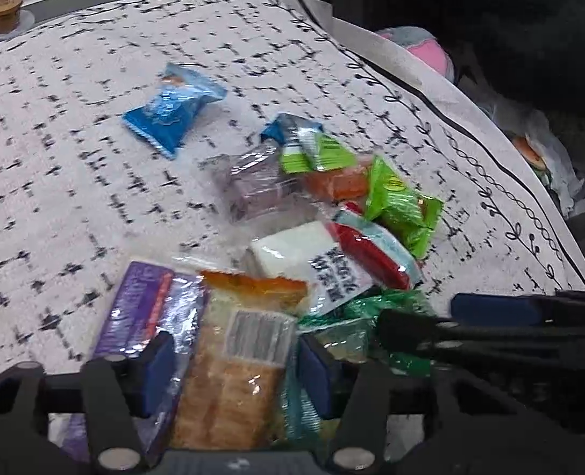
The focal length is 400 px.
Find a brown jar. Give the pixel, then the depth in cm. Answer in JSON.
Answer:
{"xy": [0, 11], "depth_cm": 73.9}

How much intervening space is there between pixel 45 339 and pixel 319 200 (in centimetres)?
17.5

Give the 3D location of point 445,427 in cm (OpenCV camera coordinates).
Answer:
(3.1, 3.6, 6.7)

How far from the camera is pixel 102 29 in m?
0.29

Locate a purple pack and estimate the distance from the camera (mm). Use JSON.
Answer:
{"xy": [138, 312], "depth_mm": 164}

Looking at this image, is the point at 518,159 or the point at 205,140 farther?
the point at 518,159

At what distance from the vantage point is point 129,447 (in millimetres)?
59

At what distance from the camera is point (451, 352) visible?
5.21 inches

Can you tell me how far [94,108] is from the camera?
24.4 centimetres

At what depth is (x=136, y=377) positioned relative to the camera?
0.09m

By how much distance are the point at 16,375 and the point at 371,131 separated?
0.30 meters

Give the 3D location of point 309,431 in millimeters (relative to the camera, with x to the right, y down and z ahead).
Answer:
(8, 75, 142)

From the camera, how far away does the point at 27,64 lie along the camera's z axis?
0.25 meters

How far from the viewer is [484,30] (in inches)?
13.56

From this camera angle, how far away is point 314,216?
246 mm

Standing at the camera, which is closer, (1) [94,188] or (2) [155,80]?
(1) [94,188]

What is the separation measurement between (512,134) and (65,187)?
1.572 ft

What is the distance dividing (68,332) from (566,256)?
409 millimetres

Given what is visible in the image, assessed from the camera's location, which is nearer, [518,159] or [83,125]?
[83,125]
